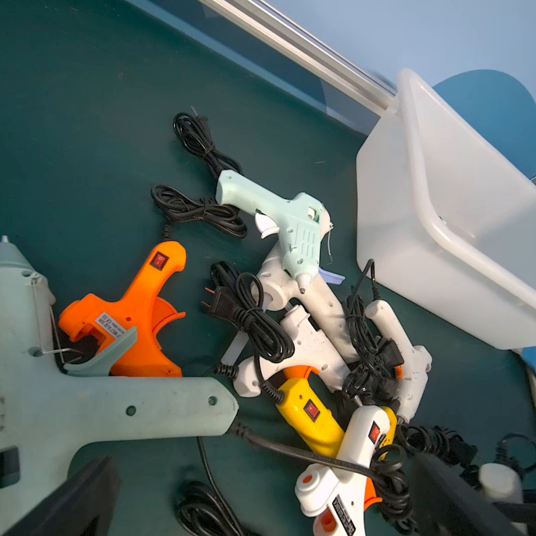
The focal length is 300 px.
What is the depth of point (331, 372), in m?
0.282
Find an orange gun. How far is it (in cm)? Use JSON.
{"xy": [144, 311], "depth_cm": 21.8}
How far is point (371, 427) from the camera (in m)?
0.241
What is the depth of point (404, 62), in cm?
46.0
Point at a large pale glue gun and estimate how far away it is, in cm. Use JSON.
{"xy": [33, 412], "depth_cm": 15.4}
